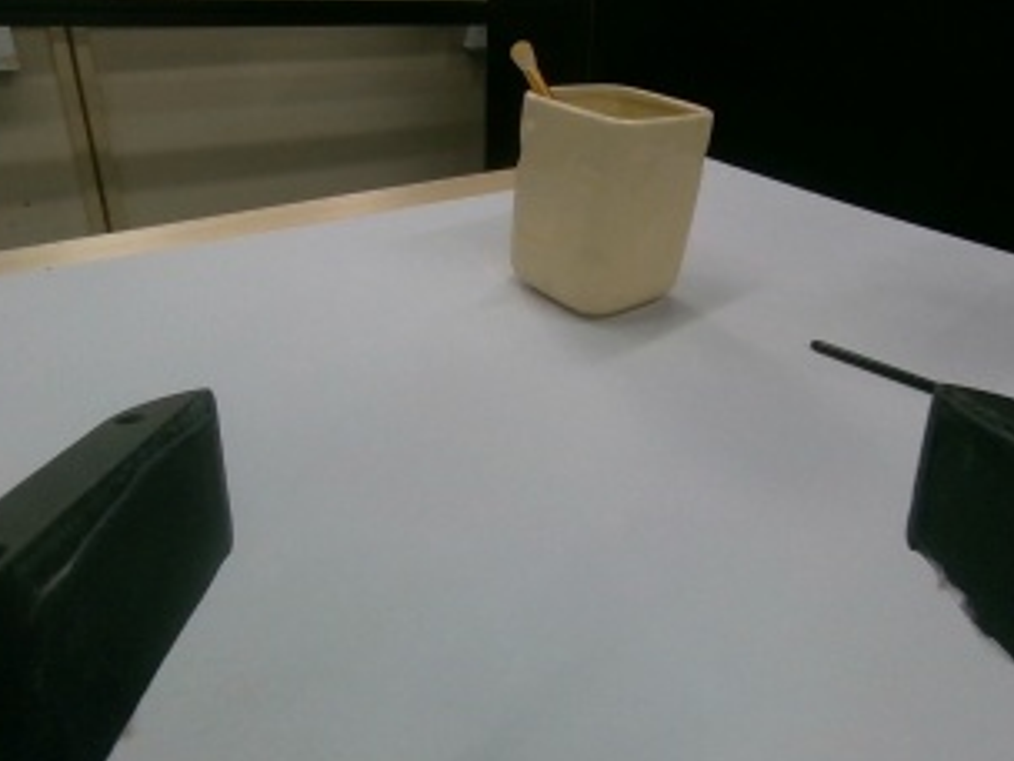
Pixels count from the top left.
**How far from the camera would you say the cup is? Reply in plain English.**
The cup sits 35.3 centimetres from the camera.

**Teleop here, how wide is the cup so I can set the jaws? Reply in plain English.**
The cup measures 10.0 centimetres across.

